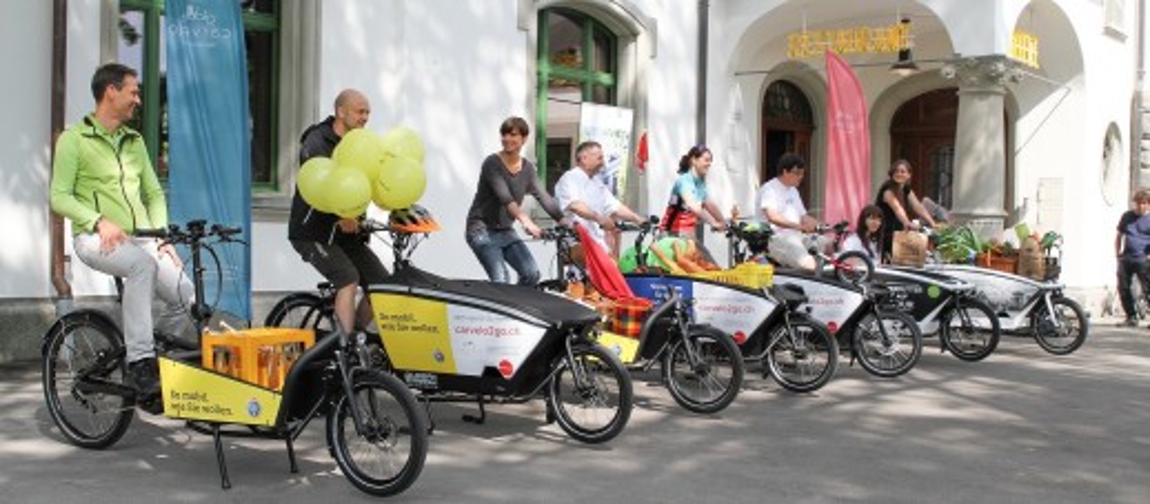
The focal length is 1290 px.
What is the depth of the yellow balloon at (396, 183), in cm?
610.2
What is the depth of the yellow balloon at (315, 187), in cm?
596.1
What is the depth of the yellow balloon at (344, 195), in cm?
588.3
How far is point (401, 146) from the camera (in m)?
6.285
